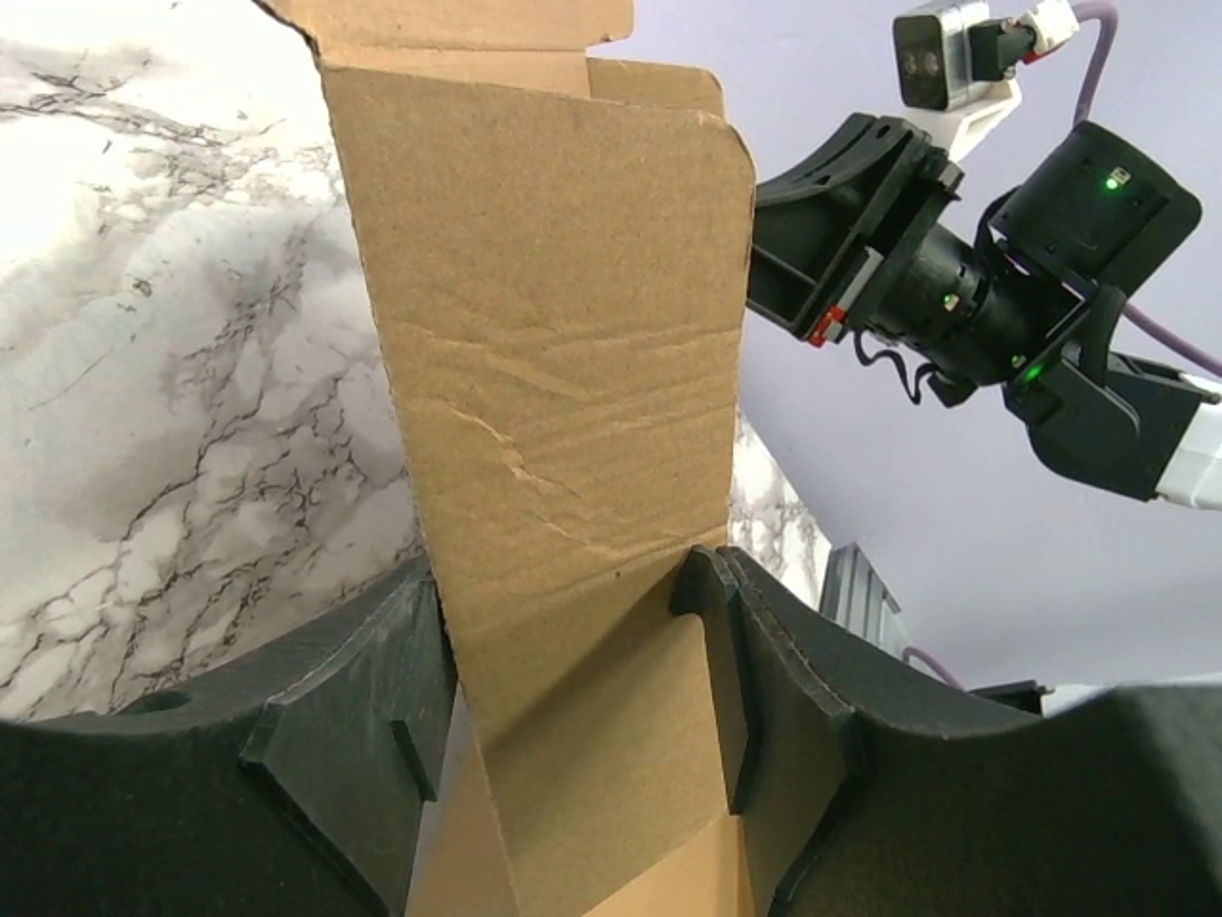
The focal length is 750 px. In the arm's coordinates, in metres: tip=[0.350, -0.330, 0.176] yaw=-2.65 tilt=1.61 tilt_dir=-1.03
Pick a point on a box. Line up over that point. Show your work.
Box: pixel (554, 199)
Where the gripper would land: (583, 562)
Gap right in the image ~ -0.054 m
Gap up in the image ~ 0.009 m
Image right, in the arm's axes = (cos(yaw), sin(yaw)) = (cos(-2.65), sin(-2.65)) = (-0.882, -0.472)
Image up, in the arm's axes = (-sin(yaw), cos(yaw)) = (0.472, -0.882)
Move = gap right * image right + gap up * image up = -0.054 * (-0.882, -0.472) + 0.009 * (0.472, -0.882) = (0.052, 0.018) m
Goal = tip + move = (0.350, -0.330) + (0.052, 0.018) = (0.402, -0.312) m
Length of the move = sqrt(0.052**2 + 0.018**2) = 0.055 m
Lined up to begin with (within 0.02 m)? 0.055 >= 0.02, so no
